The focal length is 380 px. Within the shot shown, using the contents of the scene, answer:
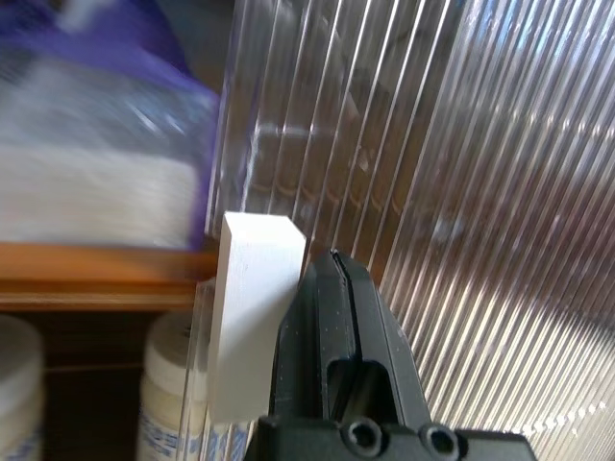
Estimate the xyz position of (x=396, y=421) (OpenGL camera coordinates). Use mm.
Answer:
(15, -31, -62)

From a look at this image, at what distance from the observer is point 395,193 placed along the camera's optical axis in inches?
6.34

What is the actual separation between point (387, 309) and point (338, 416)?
0.076ft

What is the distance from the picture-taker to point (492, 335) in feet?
0.736

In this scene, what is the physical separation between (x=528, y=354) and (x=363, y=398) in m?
0.224

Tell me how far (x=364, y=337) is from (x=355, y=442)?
1.9 cm

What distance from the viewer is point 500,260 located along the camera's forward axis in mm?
217

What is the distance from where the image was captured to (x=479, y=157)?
182 mm

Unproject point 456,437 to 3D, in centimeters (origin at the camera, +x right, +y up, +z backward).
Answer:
(2.4, -3.3, -5.9)

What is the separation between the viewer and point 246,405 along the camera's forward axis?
0.095m

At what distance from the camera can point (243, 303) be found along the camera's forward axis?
0.090 meters

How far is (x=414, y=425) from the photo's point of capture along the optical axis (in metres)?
0.062

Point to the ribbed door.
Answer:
(412, 191)

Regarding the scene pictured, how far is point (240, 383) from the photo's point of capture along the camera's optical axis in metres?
0.094
